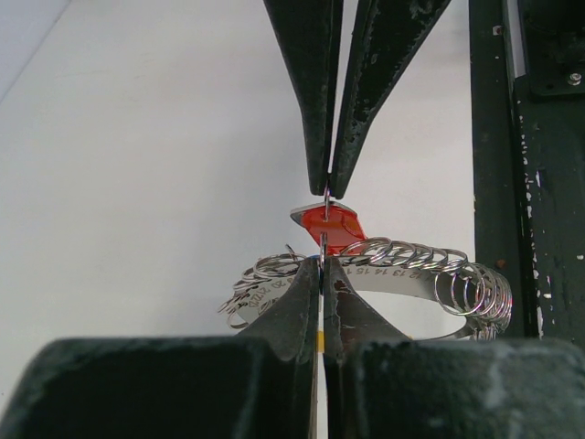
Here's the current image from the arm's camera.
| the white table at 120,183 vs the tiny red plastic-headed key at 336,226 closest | The tiny red plastic-headed key |
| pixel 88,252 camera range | 43.3cm |
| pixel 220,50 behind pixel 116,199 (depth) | 8.0cm |
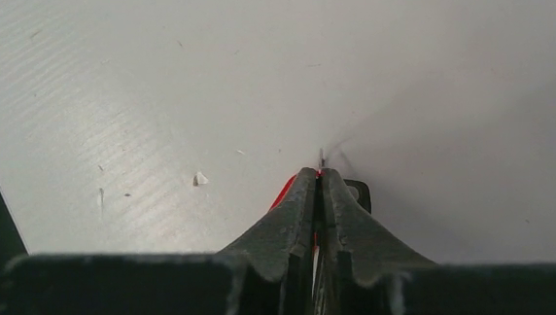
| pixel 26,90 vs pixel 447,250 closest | Pixel 447,250 |
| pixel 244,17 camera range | 16.9cm |
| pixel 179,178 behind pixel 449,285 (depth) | 13.4cm |
